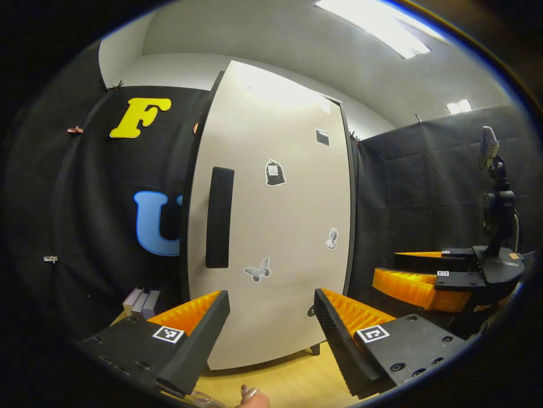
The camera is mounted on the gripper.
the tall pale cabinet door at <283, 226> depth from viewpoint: 37 centimeters.
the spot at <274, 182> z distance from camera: 37 centimeters.
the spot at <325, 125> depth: 43 centimeters.
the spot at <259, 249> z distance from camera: 34 centimeters.
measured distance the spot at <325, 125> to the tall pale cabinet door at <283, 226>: 33 centimeters.
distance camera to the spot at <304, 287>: 37 centimeters.
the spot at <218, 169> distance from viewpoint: 33 centimeters.
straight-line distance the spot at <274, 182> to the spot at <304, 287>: 28 centimeters.
